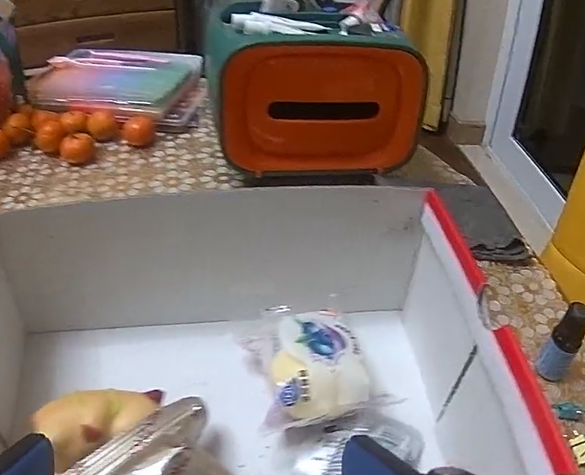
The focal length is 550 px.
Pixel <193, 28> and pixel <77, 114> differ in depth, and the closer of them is pixel <77, 114>.
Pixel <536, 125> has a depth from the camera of 1580 mm.
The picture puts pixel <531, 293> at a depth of 447 mm.
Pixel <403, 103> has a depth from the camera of 496 mm.
